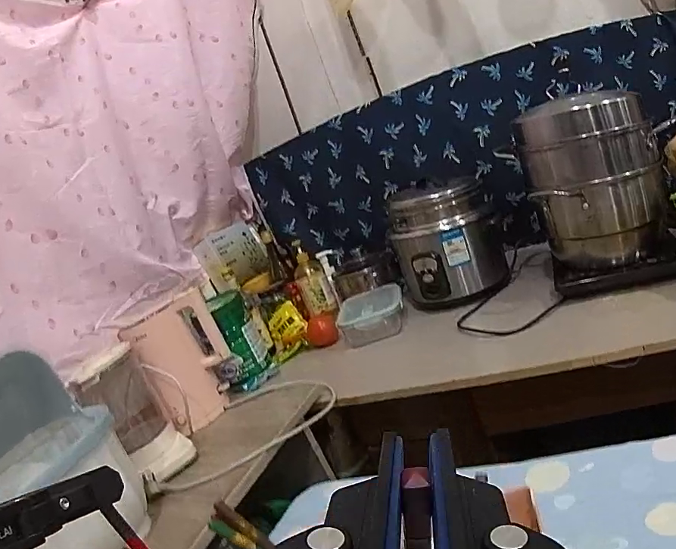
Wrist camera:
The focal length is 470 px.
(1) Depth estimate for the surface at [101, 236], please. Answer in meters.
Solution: Looks like 0.941 meters.
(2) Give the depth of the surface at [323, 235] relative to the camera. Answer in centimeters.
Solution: 145.0 centimeters, roughly.
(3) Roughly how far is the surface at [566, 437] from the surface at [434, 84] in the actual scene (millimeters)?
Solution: Roughly 912 millimeters in a straight line.
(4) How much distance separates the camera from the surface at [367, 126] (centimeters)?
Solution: The depth is 124.6 centimeters.
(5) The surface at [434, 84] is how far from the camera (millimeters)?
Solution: Looks like 1132 millimeters.
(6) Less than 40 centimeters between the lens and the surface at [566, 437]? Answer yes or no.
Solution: No.
